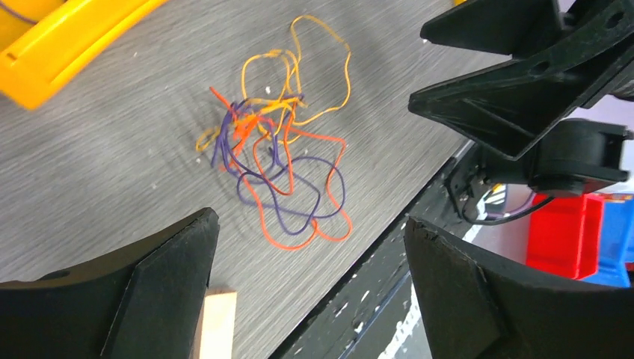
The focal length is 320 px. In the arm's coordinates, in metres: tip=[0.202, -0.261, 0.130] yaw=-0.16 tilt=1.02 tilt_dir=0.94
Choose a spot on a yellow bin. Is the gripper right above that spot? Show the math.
Yellow bin: at (56, 31)
Spot straight below the gripper: (218, 202)
Gap right in the image ≈ -0.094 m
Gap up in the image ≈ 0.089 m
Image right, in the arm's axes = (cos(yaw), sin(yaw)) = (cos(-0.16), sin(-0.16)) = (0.987, -0.159)
Image up, in the arm's axes = (-sin(yaw), cos(yaw)) = (0.159, 0.987)
Move = gap right × image right + gap up × image up = -0.094 × (0.987, -0.159) + 0.089 × (0.159, 0.987) = (-0.079, 0.103) m
New position = tip + move = (0.202, -0.261) + (-0.079, 0.103) = (0.123, -0.158) m
Length of the move = √((-0.079)² + 0.103²) = 0.130 m
Lined up (within 0.02 m)? 0.130 ≥ 0.02, so no
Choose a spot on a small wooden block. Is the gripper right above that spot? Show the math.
Small wooden block: at (214, 329)
Spot straight below the gripper: (218, 202)
Gap right in the image ≈ -0.008 m
Gap up in the image ≈ -0.090 m
Image right, in the arm's axes = (cos(yaw), sin(yaw)) = (cos(-0.16), sin(-0.16)) = (0.987, -0.159)
Image up, in the arm's axes = (-sin(yaw), cos(yaw)) = (0.159, 0.987)
Move = gap right × image right + gap up × image up = -0.008 × (0.987, -0.159) + (-0.090) × (0.159, 0.987) = (-0.022, -0.088) m
New position = tip + move = (0.202, -0.261) + (-0.022, -0.088) = (0.180, -0.349) m
Length of the move = √((-0.022)² + (-0.088)²) = 0.091 m
Lined up (within 0.02 m)? 0.091 ≥ 0.02, so no
